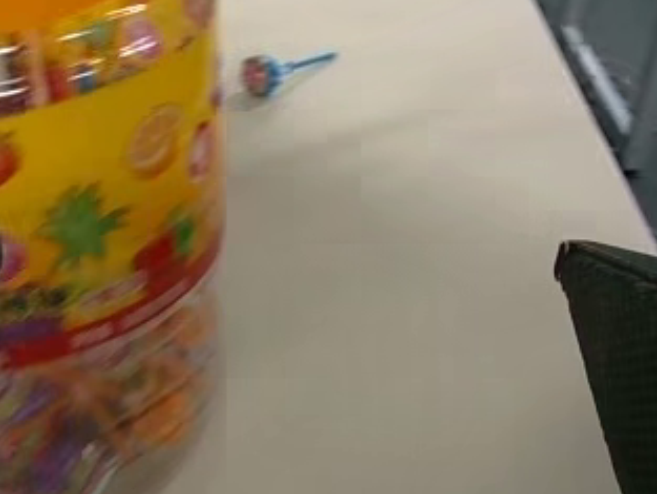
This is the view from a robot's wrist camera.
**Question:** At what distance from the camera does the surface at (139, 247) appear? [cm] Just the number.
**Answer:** 19.8

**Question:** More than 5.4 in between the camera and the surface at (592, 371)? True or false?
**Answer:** false

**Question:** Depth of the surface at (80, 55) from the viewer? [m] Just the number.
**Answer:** 0.158

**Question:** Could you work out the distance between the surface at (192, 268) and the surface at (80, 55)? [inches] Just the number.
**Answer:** 3.0

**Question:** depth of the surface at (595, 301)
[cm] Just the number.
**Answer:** 9.8

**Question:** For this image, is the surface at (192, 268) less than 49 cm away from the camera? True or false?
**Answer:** true

